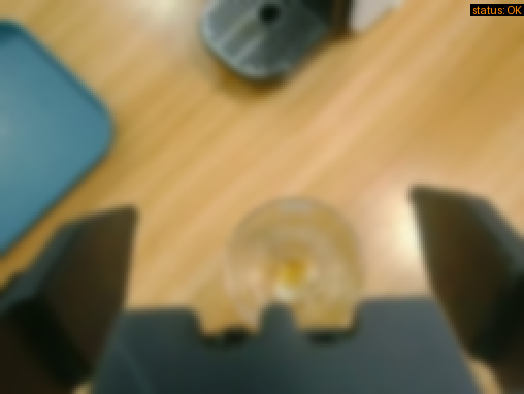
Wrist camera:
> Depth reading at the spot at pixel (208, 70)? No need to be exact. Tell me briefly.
It's roughly 305 millimeters from the lens.
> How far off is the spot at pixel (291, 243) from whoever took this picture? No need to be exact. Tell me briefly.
Approximately 261 millimeters.
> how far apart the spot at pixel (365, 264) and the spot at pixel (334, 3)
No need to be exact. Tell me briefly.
That's roughly 184 millimeters.
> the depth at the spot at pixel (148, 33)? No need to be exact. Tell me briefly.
It's about 319 millimeters away.
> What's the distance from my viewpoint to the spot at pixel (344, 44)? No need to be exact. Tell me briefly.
I'd estimate 301 millimeters.
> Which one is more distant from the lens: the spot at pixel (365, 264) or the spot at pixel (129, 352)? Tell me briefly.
The spot at pixel (365, 264) is deeper.
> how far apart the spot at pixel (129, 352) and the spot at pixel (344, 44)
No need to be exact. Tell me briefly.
They're about 303 millimeters apart.
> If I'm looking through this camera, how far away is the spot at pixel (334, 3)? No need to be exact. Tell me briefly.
Approximately 258 millimeters.
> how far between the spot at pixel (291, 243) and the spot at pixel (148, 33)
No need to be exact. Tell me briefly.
Close to 217 millimeters.
